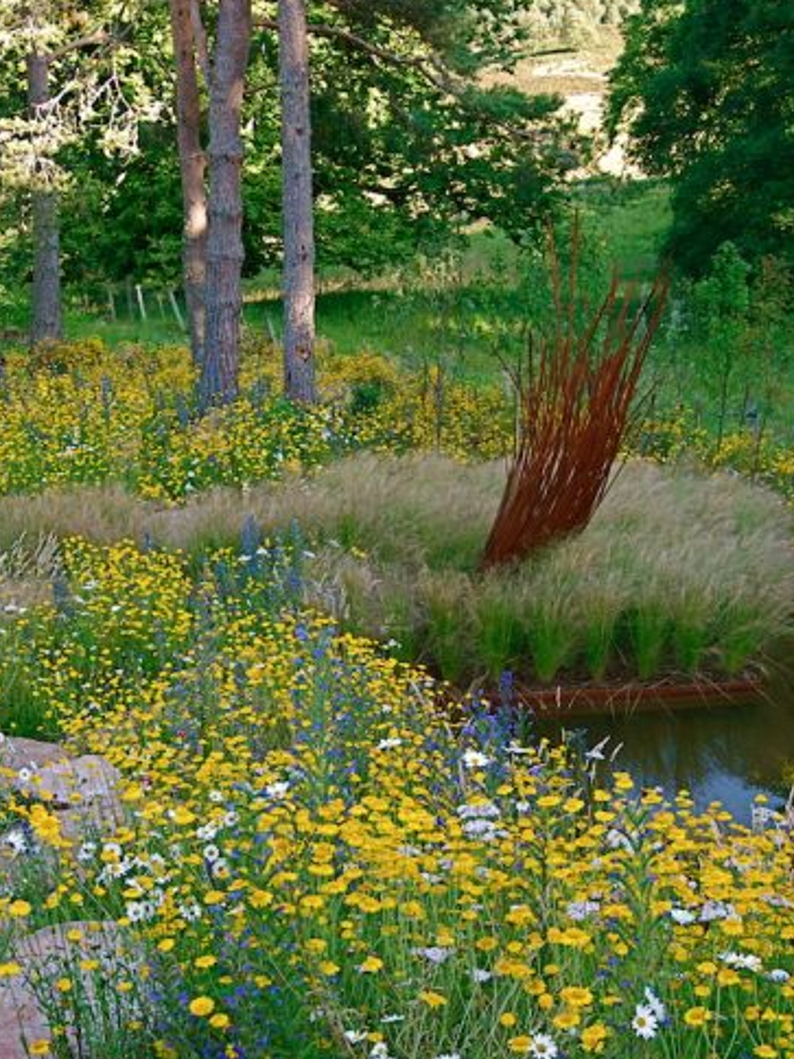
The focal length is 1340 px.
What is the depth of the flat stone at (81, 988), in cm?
290.4
